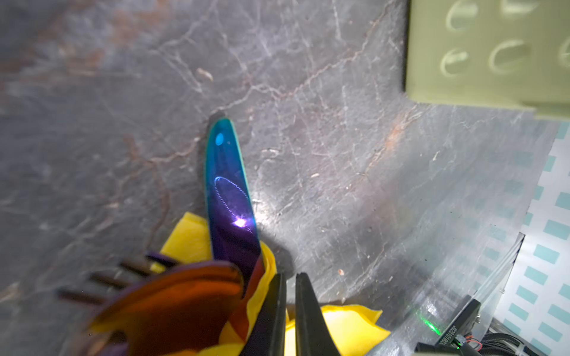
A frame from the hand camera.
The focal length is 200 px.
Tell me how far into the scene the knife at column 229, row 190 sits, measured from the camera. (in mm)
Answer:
70 millimeters
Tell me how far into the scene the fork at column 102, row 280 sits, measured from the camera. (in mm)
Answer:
60 millimeters
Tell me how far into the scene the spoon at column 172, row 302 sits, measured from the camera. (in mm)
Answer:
69 millimeters
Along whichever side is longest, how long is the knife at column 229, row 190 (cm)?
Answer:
5 centimeters
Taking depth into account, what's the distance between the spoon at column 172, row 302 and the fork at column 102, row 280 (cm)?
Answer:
2 centimeters
